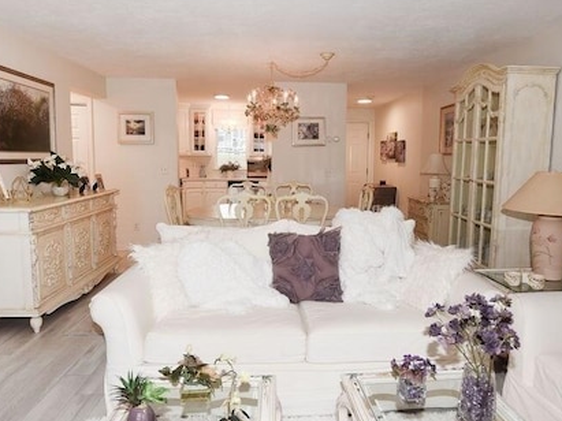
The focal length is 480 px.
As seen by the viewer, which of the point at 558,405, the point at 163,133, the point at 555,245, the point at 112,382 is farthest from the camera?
the point at 163,133

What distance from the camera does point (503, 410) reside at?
1689mm

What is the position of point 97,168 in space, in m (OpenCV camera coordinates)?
(-2.63, -0.59, 7.11)

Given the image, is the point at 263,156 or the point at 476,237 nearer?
the point at 476,237

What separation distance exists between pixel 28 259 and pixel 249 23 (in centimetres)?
247

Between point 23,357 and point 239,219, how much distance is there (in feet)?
6.03

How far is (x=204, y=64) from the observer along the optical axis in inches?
222

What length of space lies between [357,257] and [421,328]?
63 centimetres

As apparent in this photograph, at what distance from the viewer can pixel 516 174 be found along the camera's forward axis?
12.4ft

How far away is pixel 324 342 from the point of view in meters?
2.38

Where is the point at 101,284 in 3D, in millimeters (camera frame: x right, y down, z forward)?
(-1932, 813, 5292)

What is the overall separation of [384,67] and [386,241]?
3.40 meters

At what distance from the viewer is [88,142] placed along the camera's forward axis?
281 inches

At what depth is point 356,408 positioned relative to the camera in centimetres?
176

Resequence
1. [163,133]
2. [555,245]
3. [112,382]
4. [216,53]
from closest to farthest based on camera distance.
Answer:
[112,382], [555,245], [216,53], [163,133]

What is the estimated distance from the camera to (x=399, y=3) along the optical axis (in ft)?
10.9

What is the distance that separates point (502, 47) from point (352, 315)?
3.47 m

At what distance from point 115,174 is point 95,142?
20.3 inches

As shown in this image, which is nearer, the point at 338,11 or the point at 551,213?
the point at 551,213

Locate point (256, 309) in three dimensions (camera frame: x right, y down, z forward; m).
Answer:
(-0.14, 0.56, 2.69)

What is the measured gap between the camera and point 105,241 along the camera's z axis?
526 centimetres

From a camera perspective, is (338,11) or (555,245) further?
(338,11)

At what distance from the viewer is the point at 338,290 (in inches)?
112
